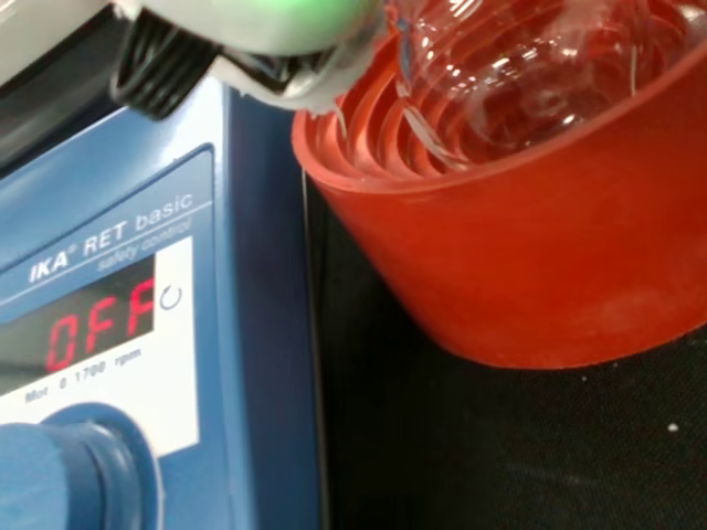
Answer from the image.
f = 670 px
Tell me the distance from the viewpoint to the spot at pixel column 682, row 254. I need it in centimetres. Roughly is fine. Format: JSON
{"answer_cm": 11}
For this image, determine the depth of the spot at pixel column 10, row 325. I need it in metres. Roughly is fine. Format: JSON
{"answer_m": 0.14}
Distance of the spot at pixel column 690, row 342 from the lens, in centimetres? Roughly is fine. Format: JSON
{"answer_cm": 12}
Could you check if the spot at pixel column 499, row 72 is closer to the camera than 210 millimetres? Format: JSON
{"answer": true}
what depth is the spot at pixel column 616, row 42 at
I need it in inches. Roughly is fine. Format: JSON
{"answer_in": 5}
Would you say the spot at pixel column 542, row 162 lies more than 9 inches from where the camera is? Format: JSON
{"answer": false}
